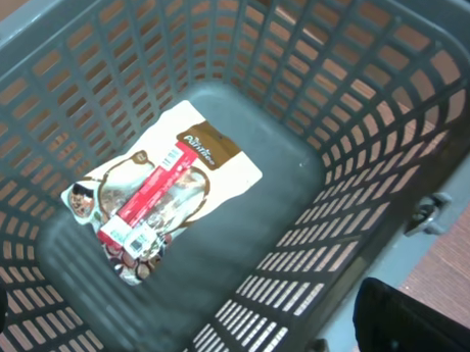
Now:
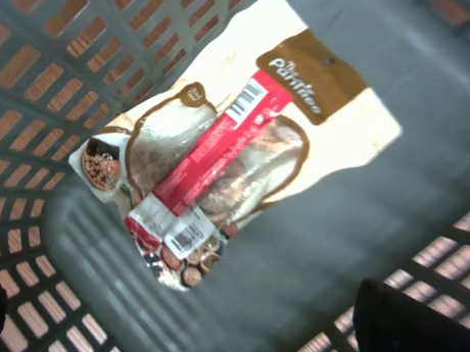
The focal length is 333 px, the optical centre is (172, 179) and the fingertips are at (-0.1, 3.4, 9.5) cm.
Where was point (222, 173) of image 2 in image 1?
[159, 201]
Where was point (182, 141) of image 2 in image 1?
[134, 183]
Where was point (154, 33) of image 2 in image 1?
[117, 120]
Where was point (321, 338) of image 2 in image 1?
[229, 303]
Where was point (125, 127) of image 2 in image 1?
[97, 177]
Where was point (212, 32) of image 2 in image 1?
[150, 121]
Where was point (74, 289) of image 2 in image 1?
[58, 291]
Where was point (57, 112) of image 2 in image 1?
[60, 162]
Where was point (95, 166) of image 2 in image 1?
[77, 201]
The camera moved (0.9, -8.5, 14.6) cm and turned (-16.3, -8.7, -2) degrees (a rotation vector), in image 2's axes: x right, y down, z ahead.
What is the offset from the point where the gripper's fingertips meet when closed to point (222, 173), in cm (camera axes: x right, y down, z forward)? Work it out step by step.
In image 1: (159, 201)
Lens distortion: small
With the camera's turn undone = (159, 201) rotated by (16.3, 8.7, 2) degrees = (211, 105)
Parallax in y = 105 - 173 = -68 px
Pixels from centre = 105 - 179 = -74 px
Depth = (focal length · move down - pixels from centre · move ahead) / parallax = (333 · (-8.5) - (-74) · 14.6) / (-68) = (-2830.5 - (-1080.4)) / (-68) = -1750.1 / (-68) = 25.7 cm
Right of the camera = (x - centre x) · depth / focal length = (222 - 172) · 25.7 / 333 = 3.9 cm
Down from the camera = (y - centre y) · depth / focal length = (173 - 179) · 25.7 / 333 = -0.5 cm
Offset = (right, down, depth) - fingertips = (3.9, -0.5, 25.7) - (-0.1, 3.4, 9.5) = (4.0, -3.9, 16.2) cm
Between the fingers? no
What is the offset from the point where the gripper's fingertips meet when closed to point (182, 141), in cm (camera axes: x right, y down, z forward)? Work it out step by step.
In image 1: (134, 183)
Lens distortion: small
With the camera's turn undone = (134, 183) rotated by (16.3, 8.7, 2) degrees = (186, 86)
Parallax in y = 86 - 141 = -55 px
Pixels from centre = 86 - 179 = -93 px
Depth = (focal length · move down - pixels from centre · move ahead) / parallax = (333 · (-8.5) - (-93) · 14.6) / (-55) = (-2830.5 - (-1357.8)) / (-55) = -1472.7 / (-55) = 26.8 cm
Right of the camera = (x - centre x) · depth / focal length = (182 - 172) · 26.8 / 333 = 0.8 cm
Down from the camera = (y - centre y) · depth / focal length = (141 - 179) · 26.8 / 333 = -3.1 cm
Offset = (right, down, depth) - fingertips = (0.8, -3.1, 26.8) - (-0.1, 3.4, 9.5) = (0.9, -6.5, 17.3) cm
Between the fingers? no
